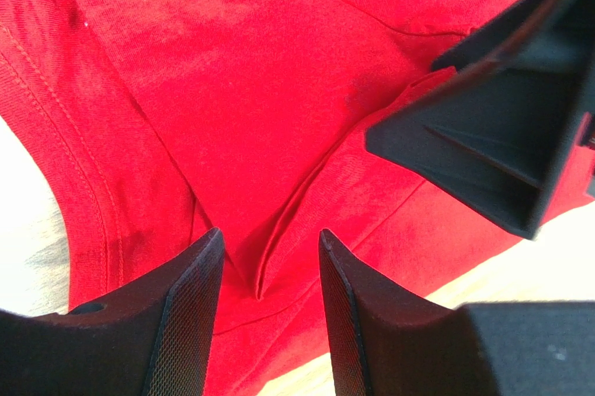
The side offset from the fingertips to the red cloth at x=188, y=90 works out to 1.5 inches to the left.
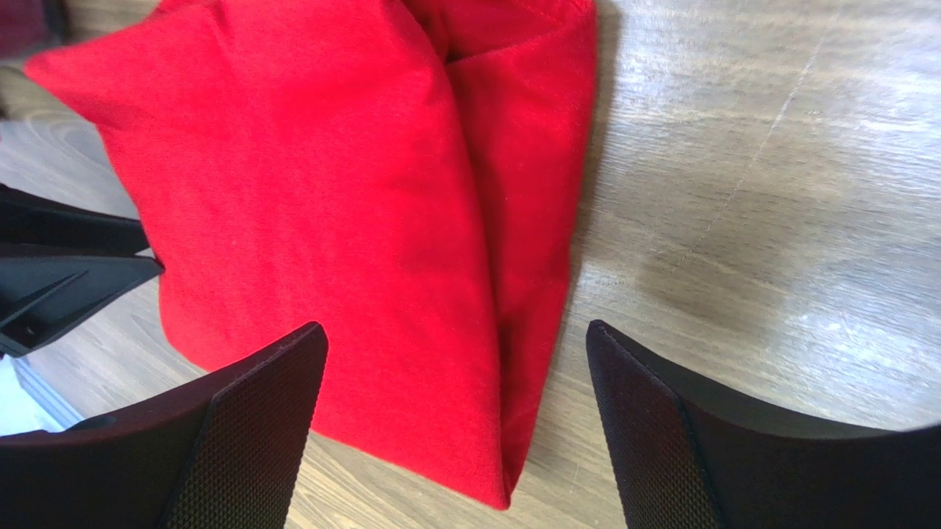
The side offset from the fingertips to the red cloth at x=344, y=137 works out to 1.6 inches to the left.
